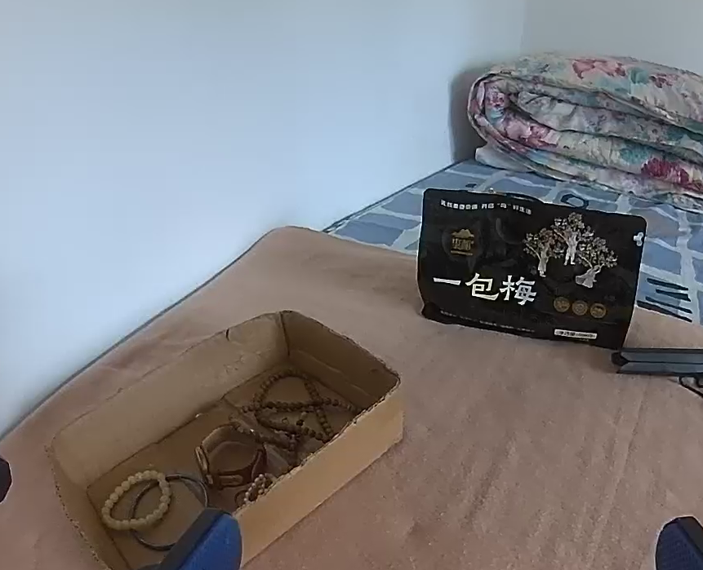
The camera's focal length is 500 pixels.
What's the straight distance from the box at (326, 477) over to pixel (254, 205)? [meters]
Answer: About 0.495 m.
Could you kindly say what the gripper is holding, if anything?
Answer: The gripper doesn't appear to be holding anything, as its blue-tipped fingers are apart with nothing between them in its grasp.
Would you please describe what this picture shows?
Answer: It shows an open cardboard box with beaded bracelets and other items inside, resting on a brownish-pink blanket on a bed, with a black package, part of a dark object at the right edge and a folded floral quilt behind.
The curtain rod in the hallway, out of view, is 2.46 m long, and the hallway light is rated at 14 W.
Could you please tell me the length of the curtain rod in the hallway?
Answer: The curtain rod in the hallway is 2.46 m long.
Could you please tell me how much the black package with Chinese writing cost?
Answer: I'm afraid the photo doesn't show what the package cost, so I can't tell.
